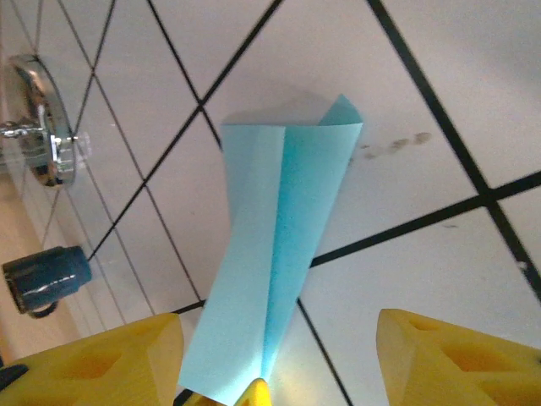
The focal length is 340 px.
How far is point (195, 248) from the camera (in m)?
0.228
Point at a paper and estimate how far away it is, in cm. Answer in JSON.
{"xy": [284, 169], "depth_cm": 15.0}
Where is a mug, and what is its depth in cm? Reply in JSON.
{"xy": [40, 278], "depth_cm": 38.6}
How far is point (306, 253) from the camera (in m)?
0.156
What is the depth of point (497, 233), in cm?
10.0
